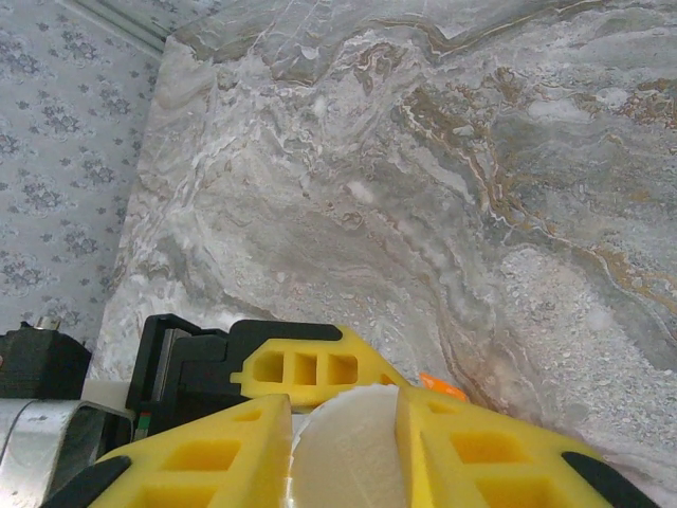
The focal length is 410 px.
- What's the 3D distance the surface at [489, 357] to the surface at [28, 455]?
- 25.0 cm
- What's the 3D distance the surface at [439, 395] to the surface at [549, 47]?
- 28.6 cm
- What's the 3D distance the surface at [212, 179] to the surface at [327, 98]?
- 18.3 cm
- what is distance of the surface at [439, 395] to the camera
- 8.6 cm
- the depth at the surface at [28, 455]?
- 7.4 cm
